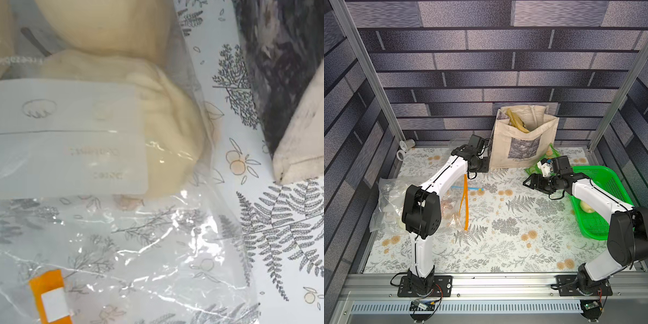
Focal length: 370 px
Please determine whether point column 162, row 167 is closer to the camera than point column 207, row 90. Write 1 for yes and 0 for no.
1
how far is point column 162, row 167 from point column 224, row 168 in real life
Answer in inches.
My estimate is 2.6 inches.
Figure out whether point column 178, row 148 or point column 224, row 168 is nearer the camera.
Point column 178, row 148 sits closer.
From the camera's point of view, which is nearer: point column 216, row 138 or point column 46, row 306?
Point column 46, row 306 is the nearer one.
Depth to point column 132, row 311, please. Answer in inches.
The camera is 9.7 inches from point column 132, row 311.
